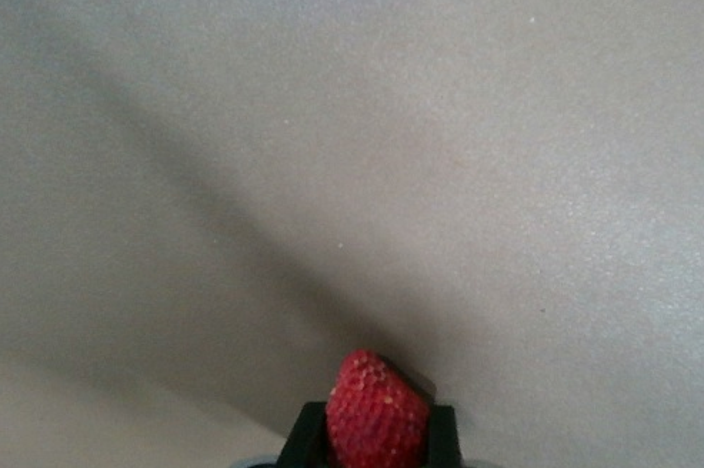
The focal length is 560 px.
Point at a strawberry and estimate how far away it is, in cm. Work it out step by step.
Position in the image: (376, 414)
Endpoints: (326, 425), (429, 425)
Size in the image = 429 − 326 = 103 px
True size ≈ 2.8 cm
Distance from the camera = focal length × true size ÷ size in the image = 560 × 2.8 ÷ 103 = 15.2 cm
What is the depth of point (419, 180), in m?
0.146
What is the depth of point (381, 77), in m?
0.140
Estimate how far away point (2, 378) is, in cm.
15.7
